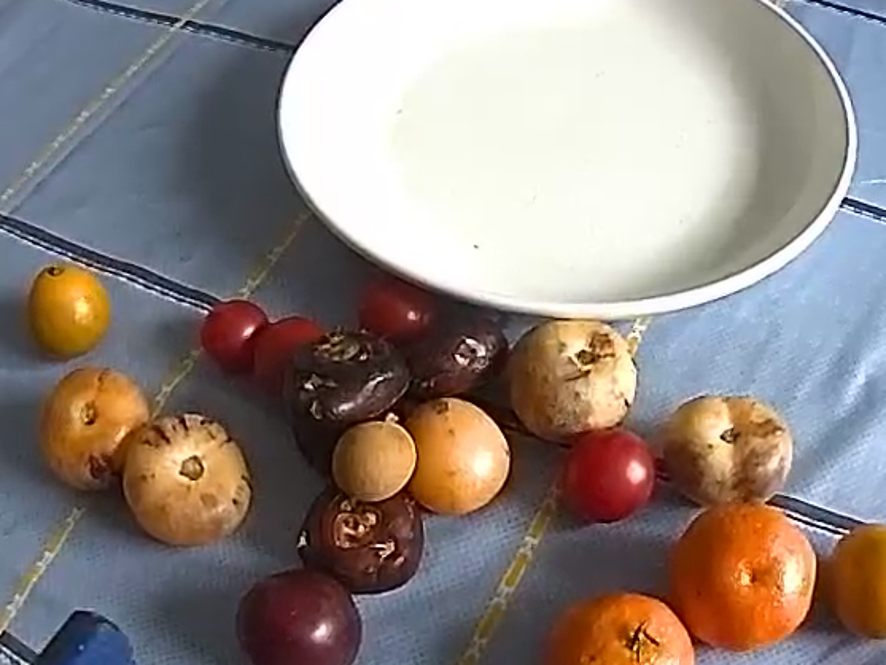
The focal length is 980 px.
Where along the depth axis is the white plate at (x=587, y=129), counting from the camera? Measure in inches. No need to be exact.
18 in
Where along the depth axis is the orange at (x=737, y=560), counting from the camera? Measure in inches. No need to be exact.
11 in
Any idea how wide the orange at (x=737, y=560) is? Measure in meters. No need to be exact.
0.05 m
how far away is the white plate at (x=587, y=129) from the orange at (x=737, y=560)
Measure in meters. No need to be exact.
0.23 m
